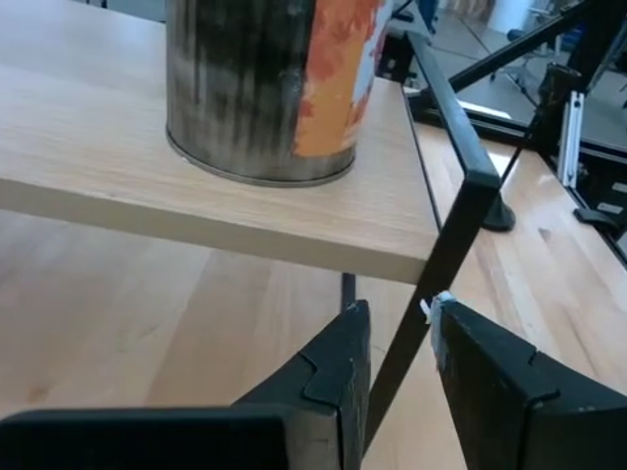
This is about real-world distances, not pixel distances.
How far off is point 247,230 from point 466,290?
0.274 meters

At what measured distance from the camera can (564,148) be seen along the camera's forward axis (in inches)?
24.19

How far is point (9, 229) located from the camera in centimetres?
31.9

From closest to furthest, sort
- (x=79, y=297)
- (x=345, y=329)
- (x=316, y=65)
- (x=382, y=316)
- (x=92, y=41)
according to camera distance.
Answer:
(x=345, y=329) < (x=316, y=65) < (x=92, y=41) < (x=79, y=297) < (x=382, y=316)

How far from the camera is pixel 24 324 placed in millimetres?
260

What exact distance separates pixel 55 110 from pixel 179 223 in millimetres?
76

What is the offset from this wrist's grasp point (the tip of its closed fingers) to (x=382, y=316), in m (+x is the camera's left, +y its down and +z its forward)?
(-0.030, 0.041, 0.205)

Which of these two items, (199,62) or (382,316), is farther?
(382,316)

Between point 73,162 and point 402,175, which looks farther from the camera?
point 402,175

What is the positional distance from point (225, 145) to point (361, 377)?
94mm

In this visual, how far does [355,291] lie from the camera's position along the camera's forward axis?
329 millimetres

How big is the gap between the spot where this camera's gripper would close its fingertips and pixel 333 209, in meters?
0.050

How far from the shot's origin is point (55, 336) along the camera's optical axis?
25.7 cm

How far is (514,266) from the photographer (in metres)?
0.393

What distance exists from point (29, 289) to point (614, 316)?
0.461 meters

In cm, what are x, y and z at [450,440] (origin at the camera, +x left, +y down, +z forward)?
(-8.1, 12.2, 24.1)

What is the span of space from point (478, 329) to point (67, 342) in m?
0.248

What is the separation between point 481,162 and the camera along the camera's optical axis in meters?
0.117

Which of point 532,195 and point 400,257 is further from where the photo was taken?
point 532,195

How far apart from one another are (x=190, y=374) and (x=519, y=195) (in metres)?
0.455

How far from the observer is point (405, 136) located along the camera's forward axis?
0.702ft

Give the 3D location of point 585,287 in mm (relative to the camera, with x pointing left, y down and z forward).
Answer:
(-267, 52, 386)

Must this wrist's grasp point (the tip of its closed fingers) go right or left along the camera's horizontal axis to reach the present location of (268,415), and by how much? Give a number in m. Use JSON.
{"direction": "left", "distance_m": 0.026}

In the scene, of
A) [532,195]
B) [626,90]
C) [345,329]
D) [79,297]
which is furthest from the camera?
[626,90]

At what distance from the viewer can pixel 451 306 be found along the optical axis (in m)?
0.097

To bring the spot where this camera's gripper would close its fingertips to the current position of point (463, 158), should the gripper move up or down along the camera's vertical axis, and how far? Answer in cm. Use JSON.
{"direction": "up", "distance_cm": 4.2}

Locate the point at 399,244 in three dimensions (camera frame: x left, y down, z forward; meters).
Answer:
(-0.028, 0.003, 0.136)
